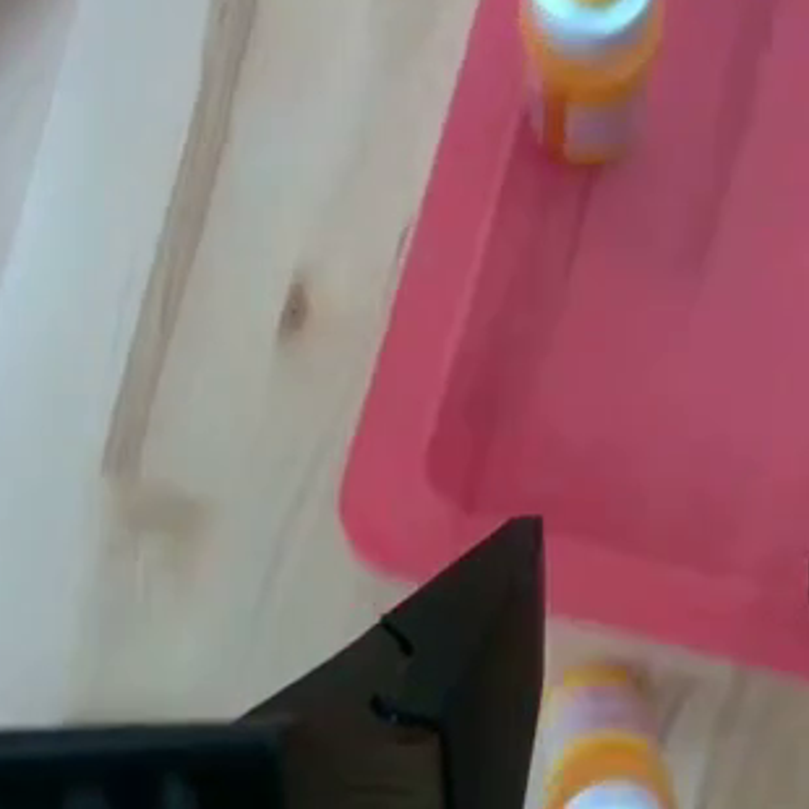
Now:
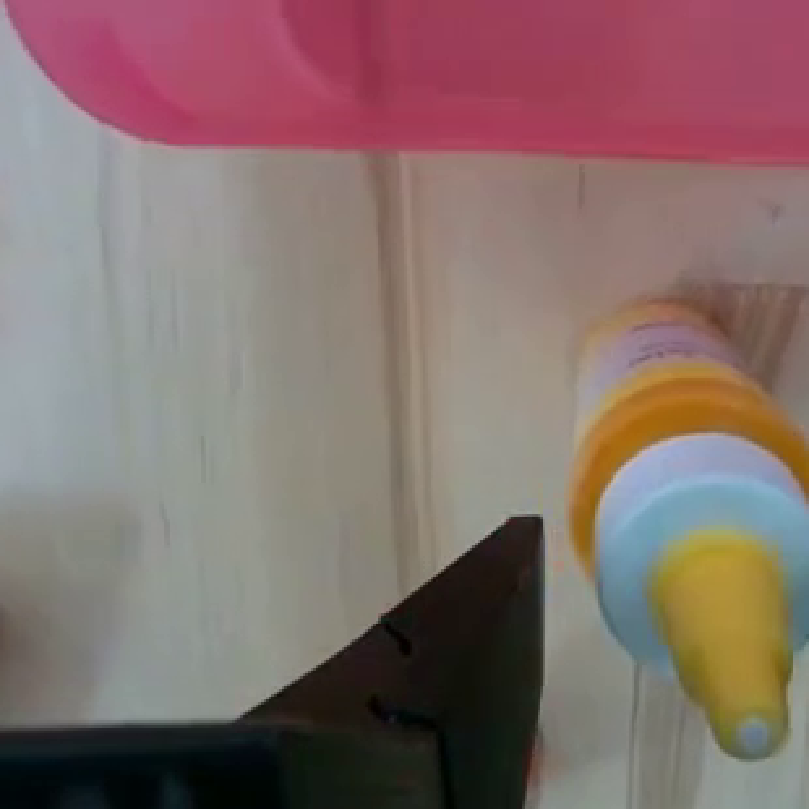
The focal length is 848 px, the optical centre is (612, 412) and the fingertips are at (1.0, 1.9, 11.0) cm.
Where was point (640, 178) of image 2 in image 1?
[614, 589]
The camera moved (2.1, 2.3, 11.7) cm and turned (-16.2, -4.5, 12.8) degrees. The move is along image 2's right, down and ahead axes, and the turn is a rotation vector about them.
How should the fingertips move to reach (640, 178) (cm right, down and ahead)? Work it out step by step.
Match in image 1: (614, 589)
Lens distortion: small
Without the rotation = (614, 589) rotated by (16.2, 4.5, -12.8) degrees = (692, 336)
Disparity in y = 336 - 178 = 158 px
Pixels from centre = 336 - 412 = -76 px
Depth = (focal length · move down - pixels from centre · move ahead) / disparity = (848 · 2.3 - (-76) · 11.7) / 158 = (1950.4 - (-889.2)) / 158 = 2839.6 / 158 = 18.0 cm
Right of the camera = (x - centre x) · depth / focal length = (640 - 612) · 18.0 / 848 = 0.6 cm
Down from the camera = (y - centre y) · depth / focal length = (178 - 412) · 18.0 / 848 = -5.0 cm
From the fingertips = (right, down, depth) - fingertips = (0.6, -5.0, 18.0) - (1.0, 1.9, 11.0) = (-0.4, -6.9, 7.0) cm
If I closed now, would that point be between the fingertips? no
